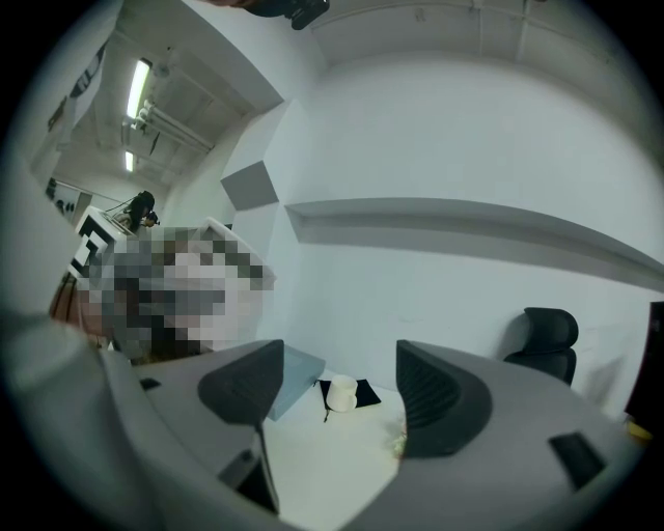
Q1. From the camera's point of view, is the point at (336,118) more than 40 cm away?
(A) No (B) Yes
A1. B

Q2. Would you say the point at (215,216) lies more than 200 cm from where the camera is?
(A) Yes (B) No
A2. B

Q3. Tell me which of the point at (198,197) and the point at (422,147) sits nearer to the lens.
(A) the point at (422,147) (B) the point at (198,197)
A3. A

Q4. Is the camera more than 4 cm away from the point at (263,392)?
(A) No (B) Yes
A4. B

